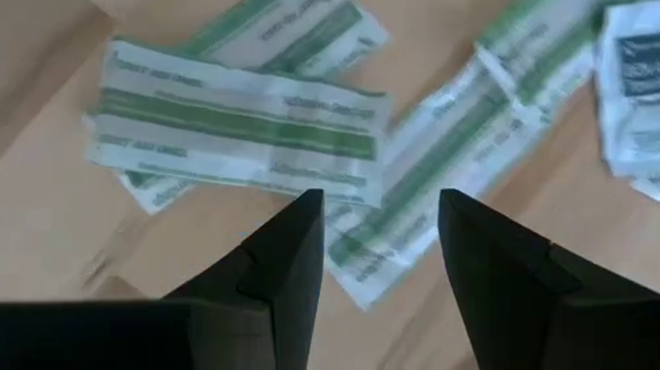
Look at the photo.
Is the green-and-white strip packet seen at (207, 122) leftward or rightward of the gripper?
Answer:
Left
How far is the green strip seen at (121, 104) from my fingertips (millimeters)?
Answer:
77 millimeters
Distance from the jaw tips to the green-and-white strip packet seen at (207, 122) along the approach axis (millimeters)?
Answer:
20 millimeters
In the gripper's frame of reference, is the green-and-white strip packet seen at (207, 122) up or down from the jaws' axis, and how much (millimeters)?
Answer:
16 millimeters up
